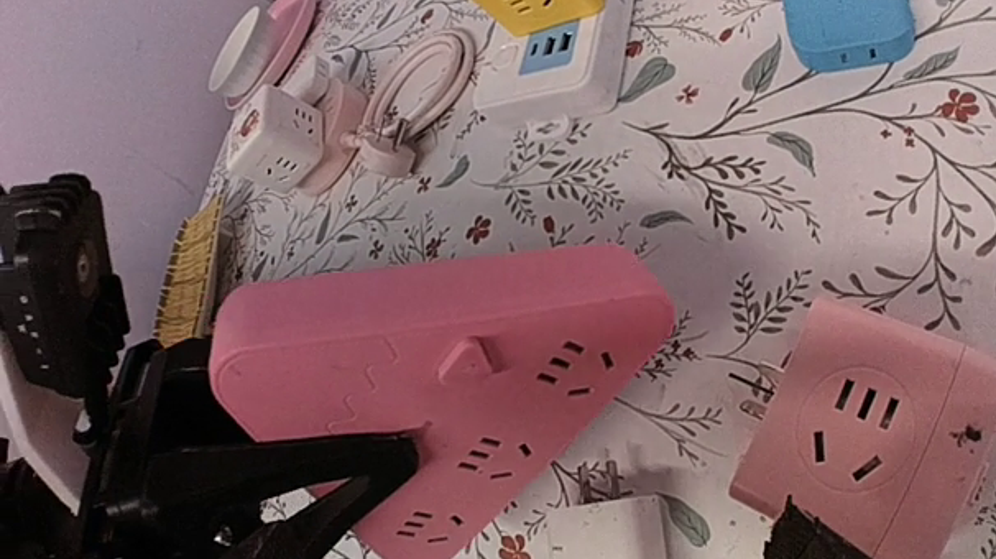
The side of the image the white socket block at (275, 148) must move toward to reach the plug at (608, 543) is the right.
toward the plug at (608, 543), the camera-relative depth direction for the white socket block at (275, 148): closer
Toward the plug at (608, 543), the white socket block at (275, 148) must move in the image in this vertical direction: down.
